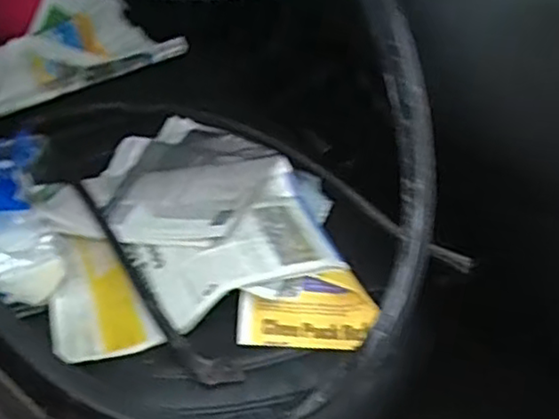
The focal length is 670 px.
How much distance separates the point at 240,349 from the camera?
1.920 ft

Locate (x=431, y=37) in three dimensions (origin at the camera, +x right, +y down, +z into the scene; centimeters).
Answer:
(21.2, -24.0, 94.1)

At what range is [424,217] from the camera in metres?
0.483

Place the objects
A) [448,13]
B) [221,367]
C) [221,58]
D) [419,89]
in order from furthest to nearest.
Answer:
[221,58] > [448,13] > [221,367] > [419,89]

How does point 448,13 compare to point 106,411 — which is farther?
point 448,13

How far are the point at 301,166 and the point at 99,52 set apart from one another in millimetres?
421

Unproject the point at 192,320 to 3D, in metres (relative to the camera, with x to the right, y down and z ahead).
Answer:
(-0.078, 0.099, 0.598)

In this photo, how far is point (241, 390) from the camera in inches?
22.12

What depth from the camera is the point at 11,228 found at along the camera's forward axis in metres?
0.647

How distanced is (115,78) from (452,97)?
19.21 inches

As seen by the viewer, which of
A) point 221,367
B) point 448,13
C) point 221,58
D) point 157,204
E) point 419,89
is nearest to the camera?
point 419,89

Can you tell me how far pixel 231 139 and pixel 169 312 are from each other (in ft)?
1.120

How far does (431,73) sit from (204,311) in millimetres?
540

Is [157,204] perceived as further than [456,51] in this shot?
No

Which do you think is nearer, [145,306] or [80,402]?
[80,402]

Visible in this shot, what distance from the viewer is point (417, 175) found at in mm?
483

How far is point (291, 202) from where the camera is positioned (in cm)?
70.9

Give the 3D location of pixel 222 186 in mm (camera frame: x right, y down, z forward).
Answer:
(-58, -23, 682)

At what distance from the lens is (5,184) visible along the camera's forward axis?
26.32 inches

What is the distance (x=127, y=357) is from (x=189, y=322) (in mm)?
62

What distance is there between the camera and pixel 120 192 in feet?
2.354

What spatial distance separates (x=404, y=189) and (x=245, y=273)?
0.181 metres

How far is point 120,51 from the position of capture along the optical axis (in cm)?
111.0
